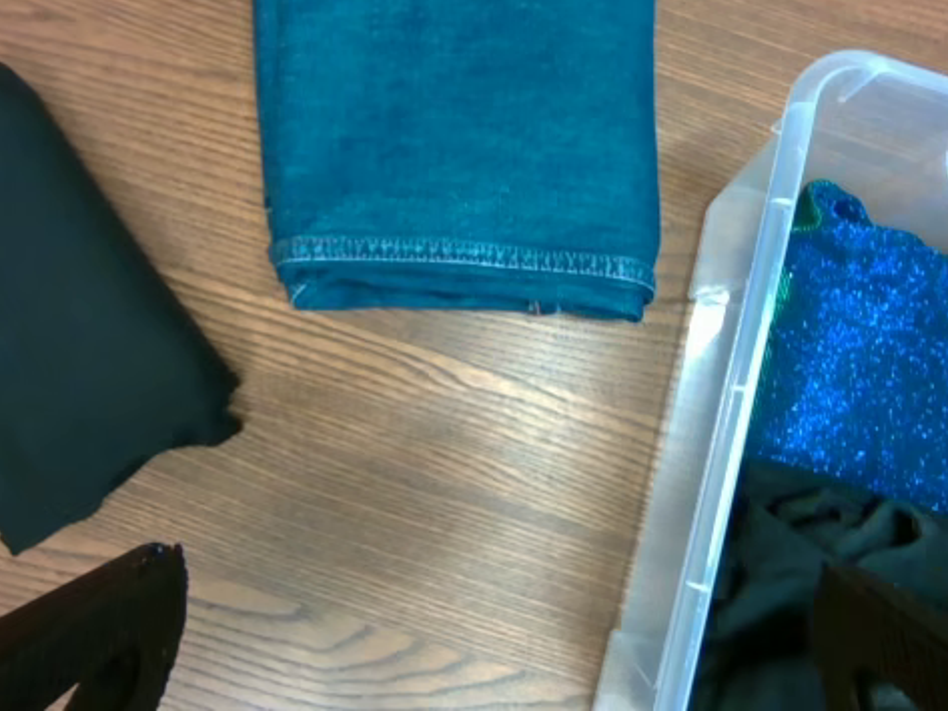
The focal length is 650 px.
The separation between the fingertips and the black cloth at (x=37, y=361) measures 330 millimetres.
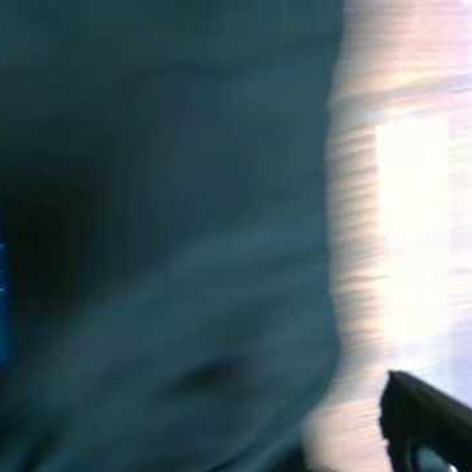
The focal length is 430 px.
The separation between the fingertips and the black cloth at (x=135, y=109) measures 164 millimetres.
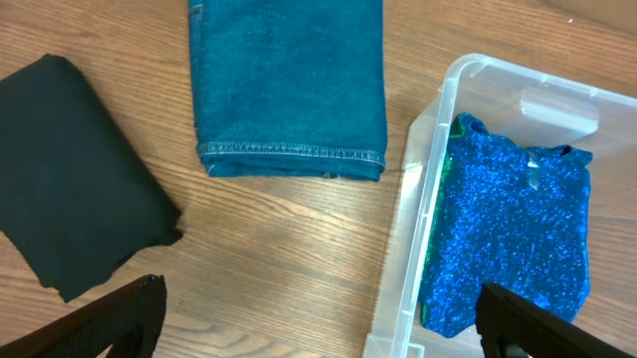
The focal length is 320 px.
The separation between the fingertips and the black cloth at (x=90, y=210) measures 329 millimetres.
